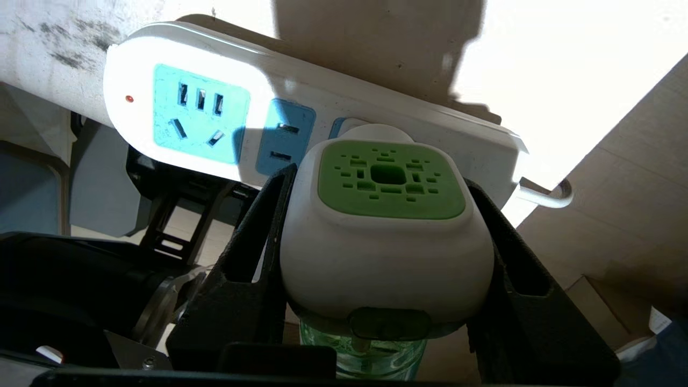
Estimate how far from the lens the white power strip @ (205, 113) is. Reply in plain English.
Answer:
The distance from the camera to the white power strip @ (205, 113) is 14.8 cm.
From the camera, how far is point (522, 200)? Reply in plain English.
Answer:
From the viewpoint of this photo, point (522, 200) is 20.1 cm away.
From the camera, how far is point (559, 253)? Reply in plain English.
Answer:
Point (559, 253) is at a depth of 121.4 cm.
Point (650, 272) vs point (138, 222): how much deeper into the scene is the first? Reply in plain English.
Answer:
Relative to point (138, 222), point (650, 272) is further back by 41.2 cm.
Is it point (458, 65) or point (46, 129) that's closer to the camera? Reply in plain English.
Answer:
Of point (458, 65) and point (46, 129), the shallower in depth is point (458, 65).
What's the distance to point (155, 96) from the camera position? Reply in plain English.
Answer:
The distance from the camera to point (155, 96) is 14.1 cm.
